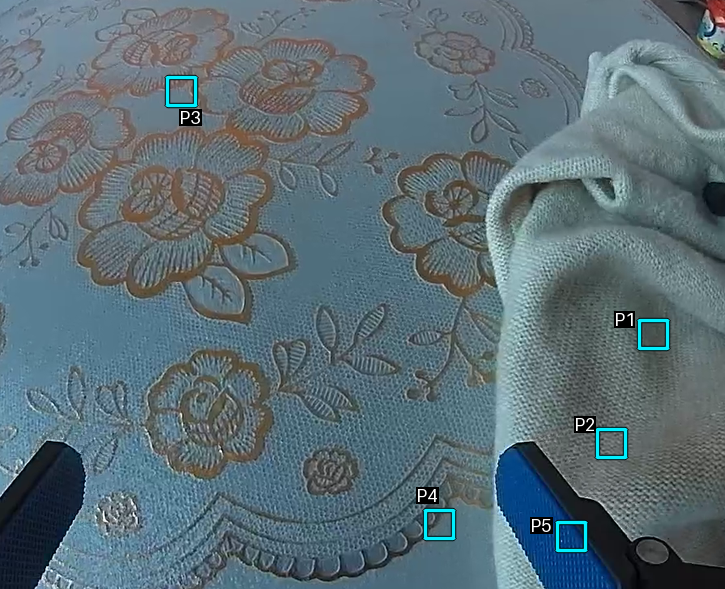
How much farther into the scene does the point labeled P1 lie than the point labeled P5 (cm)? 11.0
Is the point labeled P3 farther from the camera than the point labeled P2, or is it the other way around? point labeled P3
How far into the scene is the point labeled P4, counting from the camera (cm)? 20.1
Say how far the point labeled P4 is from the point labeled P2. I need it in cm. 8.2
